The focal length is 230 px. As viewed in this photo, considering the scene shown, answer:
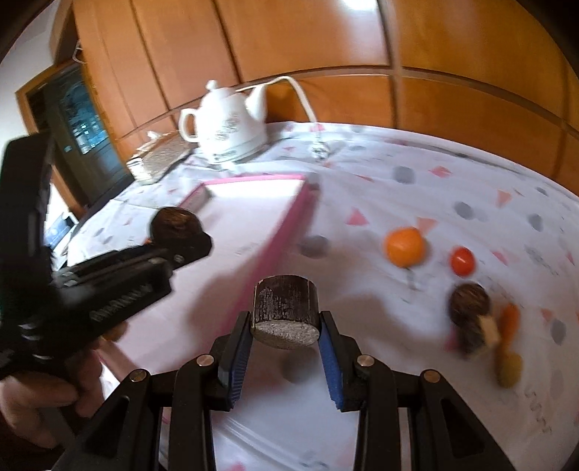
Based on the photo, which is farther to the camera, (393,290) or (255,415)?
(393,290)

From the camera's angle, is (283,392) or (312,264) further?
(312,264)

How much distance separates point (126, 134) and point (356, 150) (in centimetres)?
123.7

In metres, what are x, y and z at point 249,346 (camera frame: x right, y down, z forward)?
(-0.019, 0.052, 0.098)

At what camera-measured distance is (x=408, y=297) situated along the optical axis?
0.567ft

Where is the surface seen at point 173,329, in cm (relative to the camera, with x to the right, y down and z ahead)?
(-11.4, 8.9, 18.9)

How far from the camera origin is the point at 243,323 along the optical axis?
0.100m

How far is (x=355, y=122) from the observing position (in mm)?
440

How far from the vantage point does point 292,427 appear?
11.4cm

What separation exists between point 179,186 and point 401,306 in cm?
47.2

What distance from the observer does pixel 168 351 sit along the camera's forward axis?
17.0 centimetres

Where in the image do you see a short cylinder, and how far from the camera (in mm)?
(286, 310), 99 mm

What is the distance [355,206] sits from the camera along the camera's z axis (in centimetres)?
26.7

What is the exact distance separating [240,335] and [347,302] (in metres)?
0.115

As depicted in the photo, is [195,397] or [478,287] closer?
[195,397]

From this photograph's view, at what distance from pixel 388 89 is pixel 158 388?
0.512 meters

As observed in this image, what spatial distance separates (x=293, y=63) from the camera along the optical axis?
40.2cm

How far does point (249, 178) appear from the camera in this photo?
1.084 feet
